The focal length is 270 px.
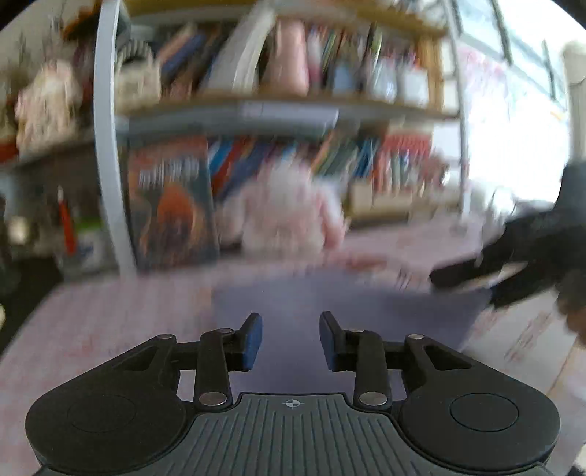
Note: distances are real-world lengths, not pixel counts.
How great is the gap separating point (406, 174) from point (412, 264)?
362 mm

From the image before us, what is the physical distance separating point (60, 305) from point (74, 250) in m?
0.14

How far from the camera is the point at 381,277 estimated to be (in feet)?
1.47

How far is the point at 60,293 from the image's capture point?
0.44m

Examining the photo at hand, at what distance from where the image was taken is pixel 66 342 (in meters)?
0.28

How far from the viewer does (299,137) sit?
0.62 meters

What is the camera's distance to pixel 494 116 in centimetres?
114.8

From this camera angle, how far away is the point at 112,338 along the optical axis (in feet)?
0.99

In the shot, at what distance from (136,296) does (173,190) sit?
0.674 ft

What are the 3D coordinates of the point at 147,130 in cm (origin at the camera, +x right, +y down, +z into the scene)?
(-32.3, -26.9, 49.7)

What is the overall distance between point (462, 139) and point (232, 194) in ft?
2.39

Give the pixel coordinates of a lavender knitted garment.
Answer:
[329, 307]

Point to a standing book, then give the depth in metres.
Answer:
(171, 204), 0.465 metres

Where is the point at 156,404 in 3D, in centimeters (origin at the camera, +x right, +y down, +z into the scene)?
(-3.3, 3.7, 5.3)

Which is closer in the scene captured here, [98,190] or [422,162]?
[98,190]

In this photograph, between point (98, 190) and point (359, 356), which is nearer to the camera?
point (359, 356)

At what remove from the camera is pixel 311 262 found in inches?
20.73

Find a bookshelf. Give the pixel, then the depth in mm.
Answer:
(278,109), 527 mm

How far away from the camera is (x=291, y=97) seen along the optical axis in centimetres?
51.0

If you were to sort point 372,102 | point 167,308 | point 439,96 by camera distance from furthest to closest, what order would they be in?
1. point 439,96
2. point 372,102
3. point 167,308
